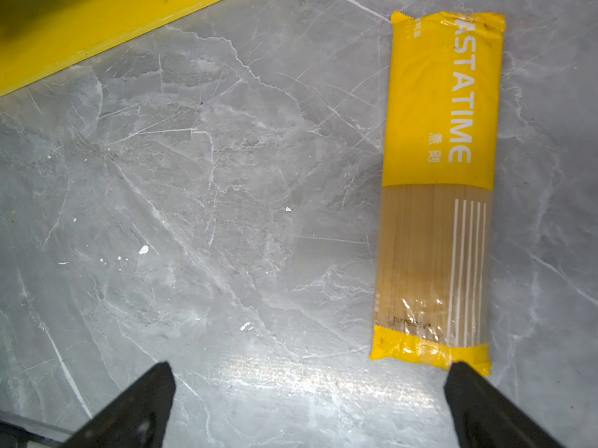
<question>how far is the yellow PASTATIME bag seen at column 432, row 318 in front of gripper along the direction its pointing
Report lengths in cm.</question>
<answer>8.5 cm</answer>
<question>Find the left/right offset of the yellow PASTATIME bag seen at column 432, row 318 relative to the tips of the gripper. Report lengths in cm.</question>
<answer>9.0 cm to the right</answer>
